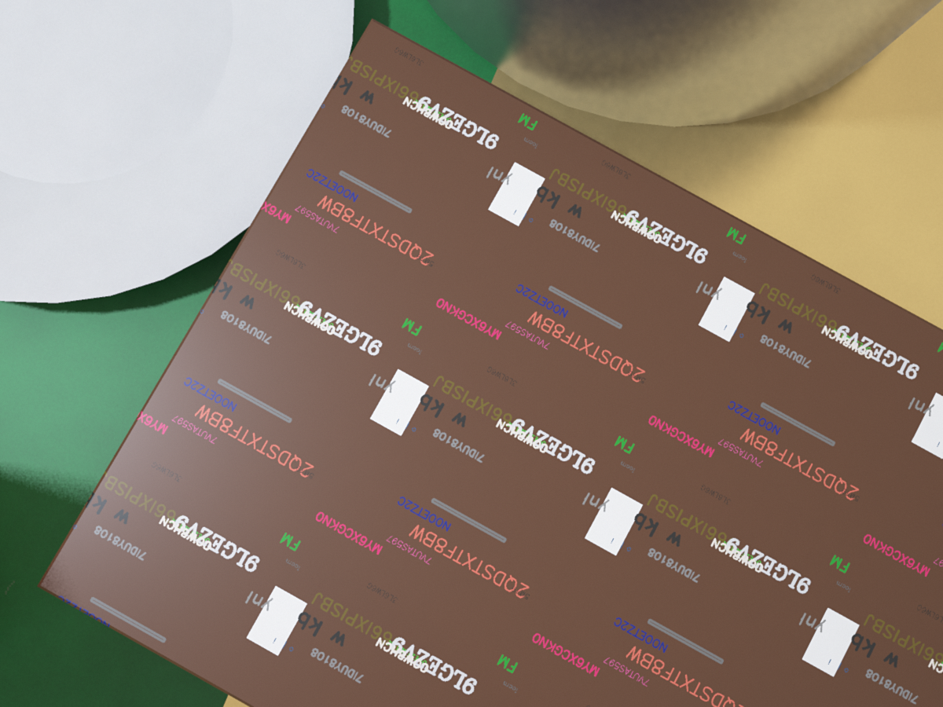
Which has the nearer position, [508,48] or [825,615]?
[825,615]

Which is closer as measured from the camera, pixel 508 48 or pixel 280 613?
pixel 280 613

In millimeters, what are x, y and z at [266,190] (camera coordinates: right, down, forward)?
(-60, -47, 293)

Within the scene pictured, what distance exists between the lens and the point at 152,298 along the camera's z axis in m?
0.307

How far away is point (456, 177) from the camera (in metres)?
0.250

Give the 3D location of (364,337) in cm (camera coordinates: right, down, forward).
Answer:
(-2.6, -0.4, 24.6)

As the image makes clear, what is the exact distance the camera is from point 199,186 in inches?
11.76

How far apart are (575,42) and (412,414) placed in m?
0.108

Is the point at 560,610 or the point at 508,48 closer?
the point at 560,610

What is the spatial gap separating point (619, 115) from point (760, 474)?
0.405 ft

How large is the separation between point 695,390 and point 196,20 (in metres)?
0.190

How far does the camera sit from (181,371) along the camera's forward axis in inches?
9.59

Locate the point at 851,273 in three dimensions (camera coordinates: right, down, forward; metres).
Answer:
(0.117, -0.025, 0.312)

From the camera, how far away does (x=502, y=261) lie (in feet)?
0.814

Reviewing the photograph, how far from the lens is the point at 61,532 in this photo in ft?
0.982

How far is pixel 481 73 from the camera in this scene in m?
0.316

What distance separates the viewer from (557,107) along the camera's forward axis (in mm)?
315

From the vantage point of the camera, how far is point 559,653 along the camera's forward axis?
239 millimetres

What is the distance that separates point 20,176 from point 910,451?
26.1cm

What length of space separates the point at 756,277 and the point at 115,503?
16.4cm

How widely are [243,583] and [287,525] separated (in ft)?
0.055
